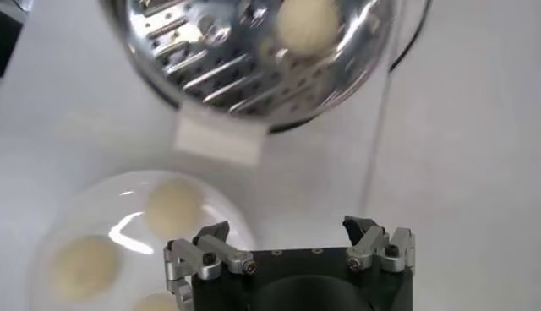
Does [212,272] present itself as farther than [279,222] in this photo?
No

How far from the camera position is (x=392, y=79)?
49.8 cm

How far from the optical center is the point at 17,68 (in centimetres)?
38.7

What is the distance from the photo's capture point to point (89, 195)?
38.9cm

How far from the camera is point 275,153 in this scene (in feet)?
1.47

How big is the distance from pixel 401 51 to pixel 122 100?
0.48 metres

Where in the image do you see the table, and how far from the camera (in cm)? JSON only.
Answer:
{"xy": [473, 151], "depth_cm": 51.2}

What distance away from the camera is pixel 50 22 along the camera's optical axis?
1.312 feet

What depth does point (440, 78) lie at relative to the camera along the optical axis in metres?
0.51

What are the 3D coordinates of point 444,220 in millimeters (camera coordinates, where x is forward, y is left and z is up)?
(491, -301, -110)

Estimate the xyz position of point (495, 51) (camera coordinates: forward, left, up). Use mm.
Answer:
(534, -427, 205)

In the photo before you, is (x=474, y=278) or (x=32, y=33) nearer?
(x=32, y=33)

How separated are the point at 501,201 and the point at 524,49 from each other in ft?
0.99

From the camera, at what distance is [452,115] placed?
511 millimetres

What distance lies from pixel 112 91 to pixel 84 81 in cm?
4.0

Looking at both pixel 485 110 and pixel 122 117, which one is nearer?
pixel 122 117

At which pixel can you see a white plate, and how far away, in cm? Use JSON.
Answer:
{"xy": [118, 190], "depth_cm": 39.7}

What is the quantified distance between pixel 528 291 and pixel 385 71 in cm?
48.2

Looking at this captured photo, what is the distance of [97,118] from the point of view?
0.40 m

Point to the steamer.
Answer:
(211, 73)
